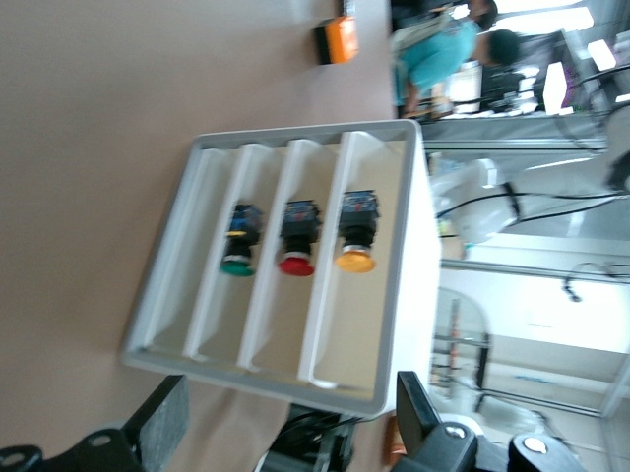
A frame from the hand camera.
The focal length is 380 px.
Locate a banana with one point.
can't see any banana

camera to the surface at (222, 232) distance pls
Report lengths in cm. Just the number.
41.9

need distance the surface at (264, 78) to the yellow-capped button located at (356, 219)
Report lengths in cm. Just the number.
38.7

